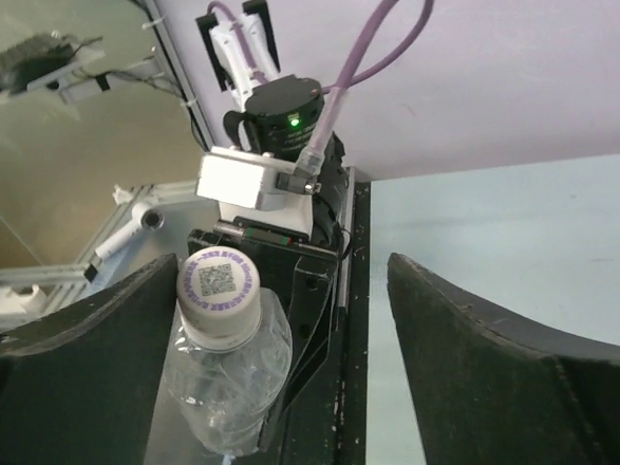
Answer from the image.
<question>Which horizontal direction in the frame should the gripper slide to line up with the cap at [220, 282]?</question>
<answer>left</answer>
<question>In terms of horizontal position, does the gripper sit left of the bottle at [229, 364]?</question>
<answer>no</answer>
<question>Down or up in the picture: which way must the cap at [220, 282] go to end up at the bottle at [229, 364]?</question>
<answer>down</answer>
